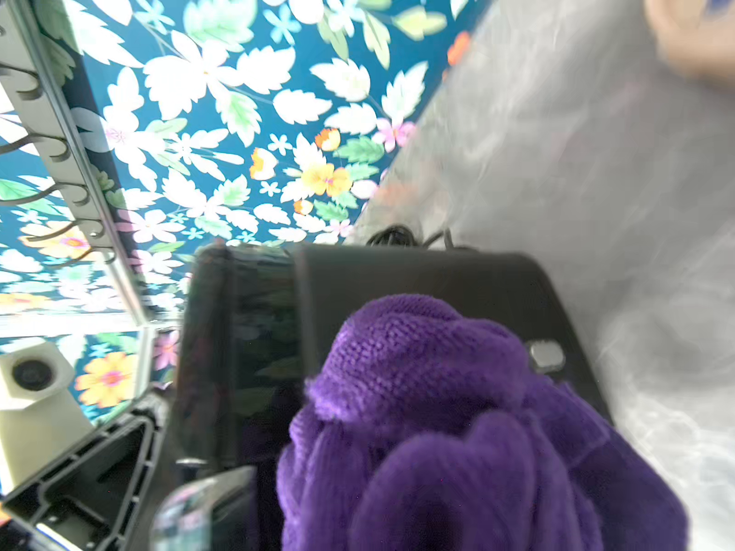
Input: Along the viewing direction, how far away is the spot at pixel (278,183)? In cm, please. Roughly is fine. Write numbers in words.
Output: Fifty-two centimetres.
Input: I want the depth gap: how far behind the spot at pixel (64,112) is the spot at pixel (183,151)? In cm, please. Roughly is fine. Write numbers in words.
Output: Nine centimetres.
Input: Depth to the spot at pixel (29,137), please. In cm, please. Roughly is fine. Write numbers in words.
Output: Thirty-five centimetres.
Input: I need the actual distance from the spot at pixel (278,183) to the spot at pixel (64,112), not the on-screen one. In cm, please. Roughly is fine. Write numbers in words.
Output: Twenty-five centimetres.
Input: What's the distance to the spot at pixel (352,43) from the camera position? In cm, please. Roughly is fine. Write numbers in words.
Output: Thirty-four centimetres.
Input: I want the one farther from the camera, the spot at pixel (342,531) or the spot at pixel (92,380).
Output: The spot at pixel (92,380).
